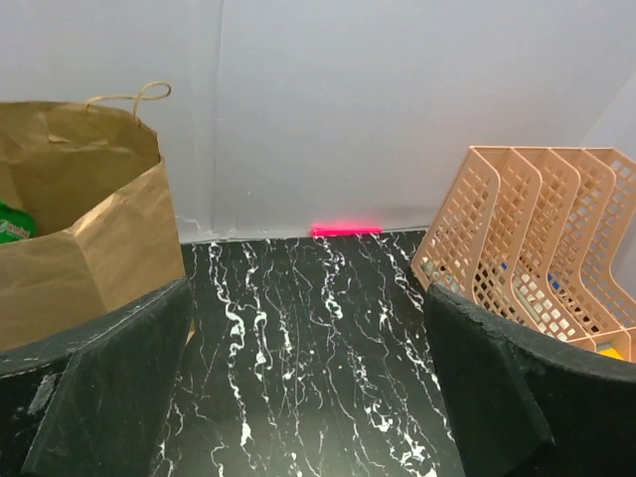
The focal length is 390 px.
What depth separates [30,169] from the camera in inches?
18.57

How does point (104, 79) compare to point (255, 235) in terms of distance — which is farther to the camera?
point (255, 235)

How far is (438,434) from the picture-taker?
543mm

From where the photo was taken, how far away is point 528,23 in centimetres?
63.7

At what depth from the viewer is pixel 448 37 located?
2.029 ft

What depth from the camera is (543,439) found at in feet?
0.24

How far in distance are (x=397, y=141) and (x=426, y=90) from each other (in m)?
0.10

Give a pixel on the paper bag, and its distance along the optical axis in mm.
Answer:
[89,238], 325 mm

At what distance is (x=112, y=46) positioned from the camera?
50.2cm

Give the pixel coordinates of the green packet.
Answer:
(10,224)

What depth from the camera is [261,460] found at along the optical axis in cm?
48.1

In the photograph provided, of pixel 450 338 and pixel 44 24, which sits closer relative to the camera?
pixel 450 338

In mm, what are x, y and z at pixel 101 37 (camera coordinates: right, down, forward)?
(-268, -261, 492)

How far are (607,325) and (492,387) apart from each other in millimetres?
750

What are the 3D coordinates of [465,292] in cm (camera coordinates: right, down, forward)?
(25.1, 8.4, 63.0)

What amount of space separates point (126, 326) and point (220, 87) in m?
0.55

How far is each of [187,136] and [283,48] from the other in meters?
0.20

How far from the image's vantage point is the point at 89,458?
8.2 cm

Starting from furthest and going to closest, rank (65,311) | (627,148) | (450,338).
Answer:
(627,148) → (65,311) → (450,338)
